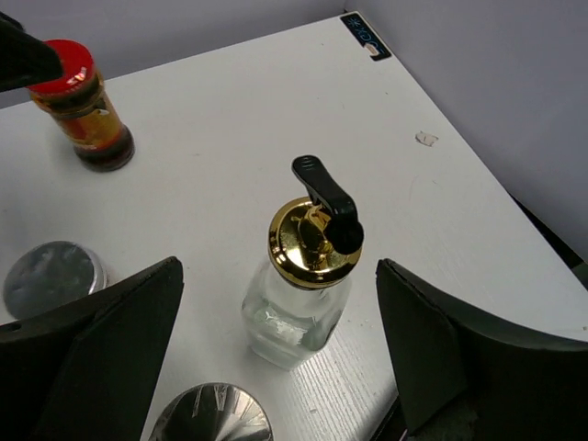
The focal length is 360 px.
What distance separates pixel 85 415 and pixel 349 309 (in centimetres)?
32.8

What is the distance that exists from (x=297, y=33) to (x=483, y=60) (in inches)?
10.89

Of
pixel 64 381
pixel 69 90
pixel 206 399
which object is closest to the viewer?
pixel 64 381

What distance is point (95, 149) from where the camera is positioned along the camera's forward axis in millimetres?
394

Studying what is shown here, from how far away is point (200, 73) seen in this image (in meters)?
0.51

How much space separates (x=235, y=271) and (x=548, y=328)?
352 mm

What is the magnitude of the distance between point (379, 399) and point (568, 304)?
0.25 metres

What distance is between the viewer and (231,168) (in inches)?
17.65

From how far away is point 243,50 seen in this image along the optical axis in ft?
1.76

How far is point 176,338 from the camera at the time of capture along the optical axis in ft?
1.18

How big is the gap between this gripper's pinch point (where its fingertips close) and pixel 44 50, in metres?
0.14

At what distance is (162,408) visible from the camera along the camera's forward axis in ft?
1.09

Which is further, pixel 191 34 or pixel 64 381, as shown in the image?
pixel 191 34

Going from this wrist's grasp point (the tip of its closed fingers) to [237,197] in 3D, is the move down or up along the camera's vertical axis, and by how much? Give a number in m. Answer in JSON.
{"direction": "up", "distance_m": 0.050}

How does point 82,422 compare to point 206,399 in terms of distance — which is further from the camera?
point 206,399

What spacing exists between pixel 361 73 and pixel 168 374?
0.47m

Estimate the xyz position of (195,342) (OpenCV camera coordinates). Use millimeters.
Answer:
(-99, 117, 360)

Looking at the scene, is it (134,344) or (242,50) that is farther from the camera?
(242,50)

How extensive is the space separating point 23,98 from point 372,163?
47.7 centimetres

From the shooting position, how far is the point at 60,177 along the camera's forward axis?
42.3 cm

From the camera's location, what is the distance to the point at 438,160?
1.572 ft

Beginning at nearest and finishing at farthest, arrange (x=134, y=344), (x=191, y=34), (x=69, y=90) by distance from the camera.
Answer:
(x=134, y=344) → (x=69, y=90) → (x=191, y=34)

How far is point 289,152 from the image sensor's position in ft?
1.53

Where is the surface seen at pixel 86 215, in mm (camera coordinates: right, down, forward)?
(-236, -12, 406)

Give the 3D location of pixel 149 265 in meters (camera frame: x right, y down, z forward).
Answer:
(-0.157, 0.042, 0.389)

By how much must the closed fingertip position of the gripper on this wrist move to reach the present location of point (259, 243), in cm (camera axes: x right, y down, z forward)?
(-3.3, 0.4, 26.0)

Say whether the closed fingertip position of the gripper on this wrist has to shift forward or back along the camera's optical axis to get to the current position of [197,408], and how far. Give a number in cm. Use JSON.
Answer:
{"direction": "forward", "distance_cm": 5.2}
